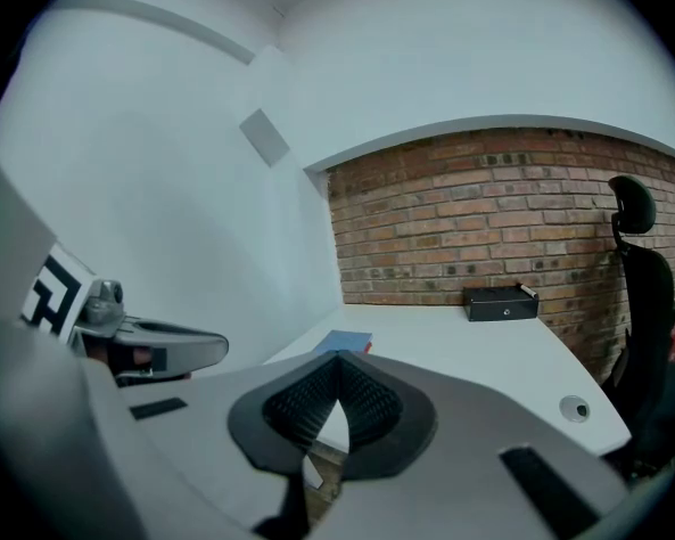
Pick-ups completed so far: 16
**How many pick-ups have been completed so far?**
16 pick-ups

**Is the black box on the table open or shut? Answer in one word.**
Shut

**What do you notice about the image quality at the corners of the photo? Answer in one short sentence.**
The corners are darkened by the wide-angle lens.

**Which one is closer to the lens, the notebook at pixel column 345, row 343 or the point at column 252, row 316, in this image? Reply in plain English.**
Comparing the notebook at pixel column 345, row 343 and the point at column 252, row 316, the smaller distance from the camera belongs to the notebook at pixel column 345, row 343.

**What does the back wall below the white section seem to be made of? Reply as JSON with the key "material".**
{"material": "brick"}

